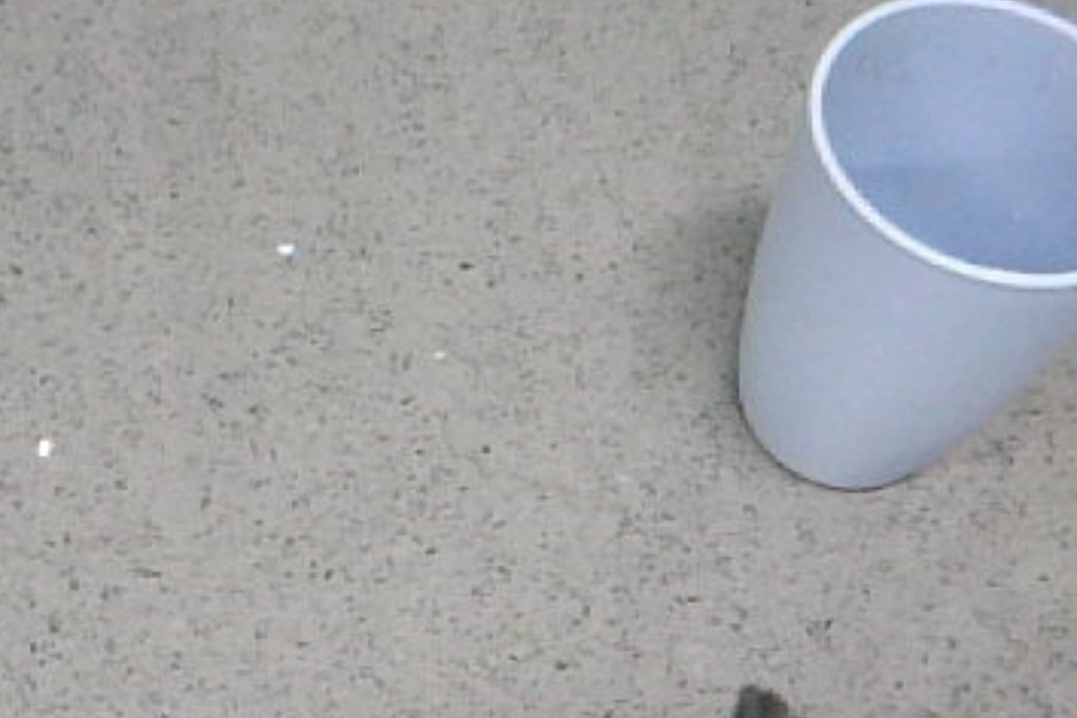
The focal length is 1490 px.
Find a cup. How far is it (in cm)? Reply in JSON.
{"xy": [984, 174], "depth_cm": 35.7}
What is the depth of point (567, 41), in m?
0.46
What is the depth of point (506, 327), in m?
0.40
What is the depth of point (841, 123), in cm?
33.9
